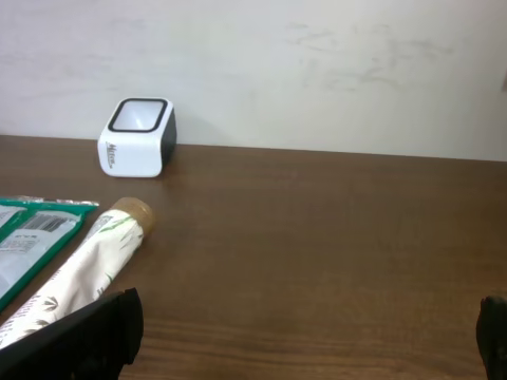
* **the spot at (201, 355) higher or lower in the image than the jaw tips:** lower
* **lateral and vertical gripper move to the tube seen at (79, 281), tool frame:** 18 cm to the left; 11 cm down
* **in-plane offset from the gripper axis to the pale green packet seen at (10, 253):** 29 cm to the left; 12 cm down
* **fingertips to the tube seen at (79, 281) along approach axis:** 15 cm
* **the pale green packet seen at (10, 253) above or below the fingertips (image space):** above
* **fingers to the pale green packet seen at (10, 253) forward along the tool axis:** 20 cm
